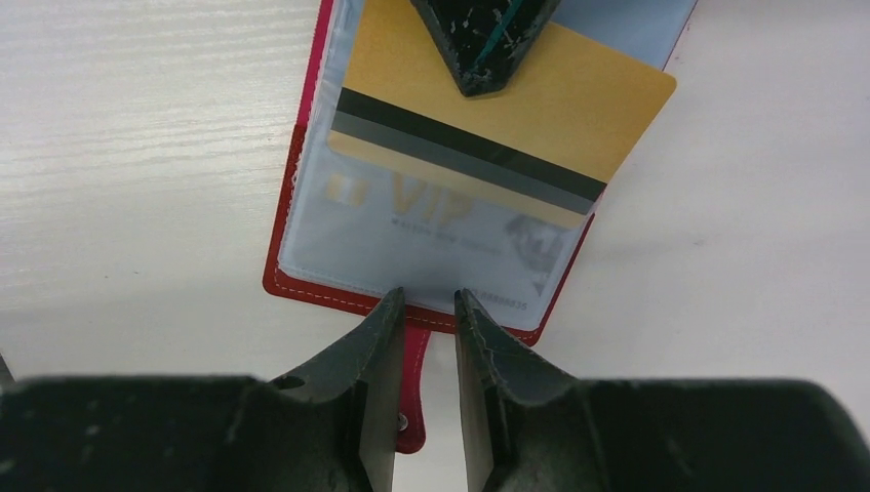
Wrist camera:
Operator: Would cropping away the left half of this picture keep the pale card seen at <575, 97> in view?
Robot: Yes
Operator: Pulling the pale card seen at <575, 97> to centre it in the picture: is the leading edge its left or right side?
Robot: Left
